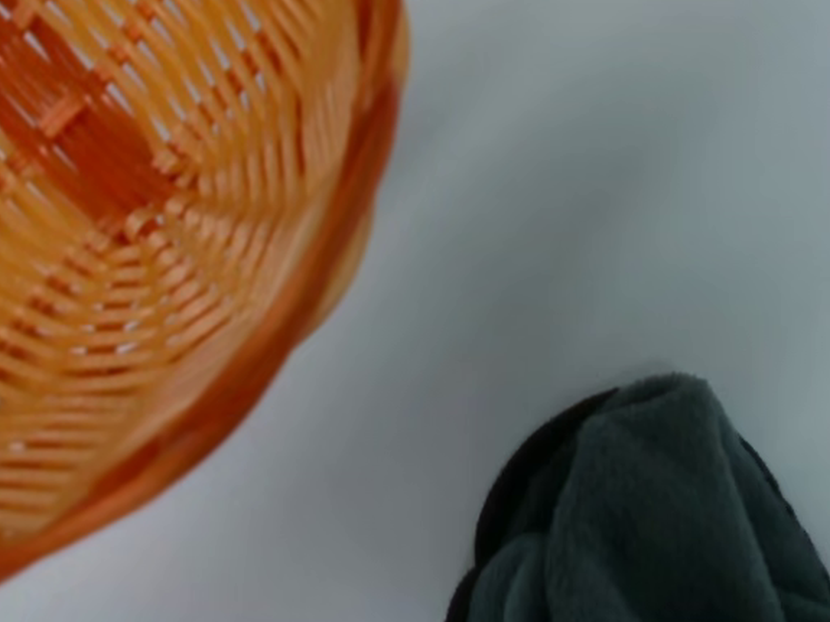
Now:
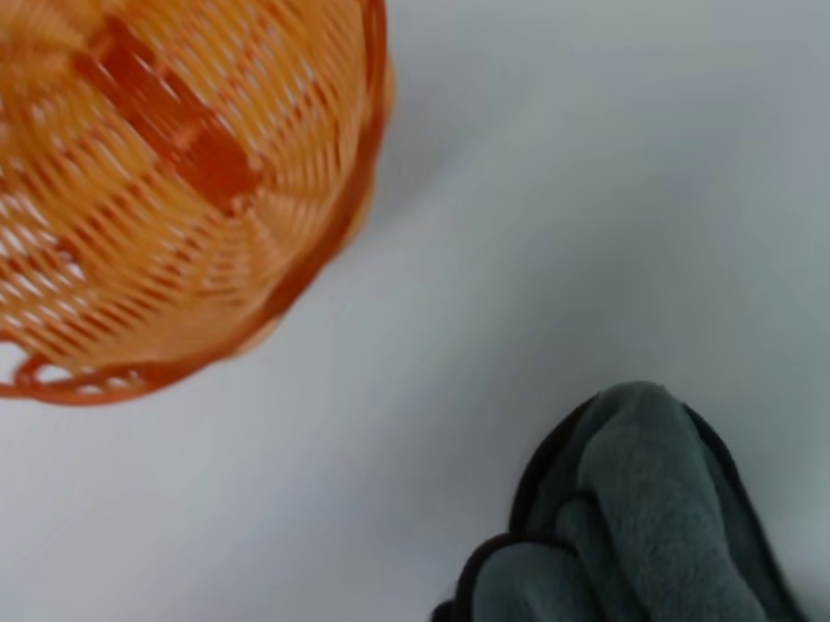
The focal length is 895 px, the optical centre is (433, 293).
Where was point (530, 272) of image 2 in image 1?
[501, 283]
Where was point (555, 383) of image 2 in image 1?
[532, 415]
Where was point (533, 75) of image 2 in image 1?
[501, 48]
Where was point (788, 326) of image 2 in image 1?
[800, 344]
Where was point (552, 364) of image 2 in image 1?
[528, 393]
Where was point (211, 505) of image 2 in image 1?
[111, 577]
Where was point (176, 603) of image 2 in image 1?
out of view
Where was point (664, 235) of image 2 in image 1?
[657, 239]
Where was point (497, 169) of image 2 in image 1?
[460, 160]
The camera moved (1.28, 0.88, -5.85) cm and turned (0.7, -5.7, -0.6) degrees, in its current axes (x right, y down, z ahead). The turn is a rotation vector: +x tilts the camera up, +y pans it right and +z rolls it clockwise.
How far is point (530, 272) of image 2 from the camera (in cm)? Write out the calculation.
In image 1: (501, 283)
Lens distortion: small
Corrected for the turn = (501, 283) rotated by (-0.7, 5.7, 0.6) degrees = (592, 295)
Shift in x = 592 - 530 = 62 px
Pixels from centre = 592 - 433 = 159 px
Depth = (focal length * move right - pixels from centre * move ahead) / shift = (895 * 1.28 - 159 * (-5.85)) / 62 = (1145.6 - (-930.15)) / 62 = 2075.75 / 62 = 33.5 cm
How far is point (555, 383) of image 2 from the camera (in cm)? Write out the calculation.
In image 1: (532, 415)
Lens distortion: small
Corrected for the turn = (532, 415) rotated by (-0.7, 5.7, 0.6) degrees = (622, 430)
Shift in x = 622 - 555 = 67 px
Pixels from centre = 622 - 433 = 189 px
Depth = (focal length * move right - pixels from centre * move ahead) / shift = (895 * 1.28 - 189 * (-5.85)) / 67 = (1145.6 - (-1105.65)) / 67 = 2251.25 / 67 = 33.6 cm
